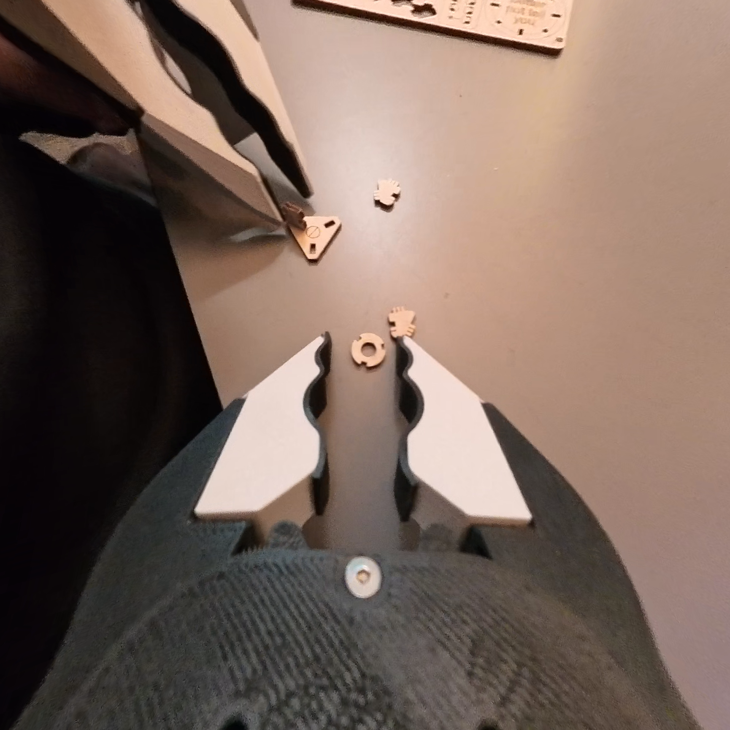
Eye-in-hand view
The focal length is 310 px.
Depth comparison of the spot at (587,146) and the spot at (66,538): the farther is the spot at (587,146).
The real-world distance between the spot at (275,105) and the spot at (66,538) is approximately 8.1 in.
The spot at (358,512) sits 5.5 in from the camera.
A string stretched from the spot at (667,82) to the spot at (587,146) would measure 3.0 in.
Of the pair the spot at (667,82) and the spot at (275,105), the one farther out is the spot at (667,82).
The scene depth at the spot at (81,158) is 7.4 in.
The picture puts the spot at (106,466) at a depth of 5.2 in.
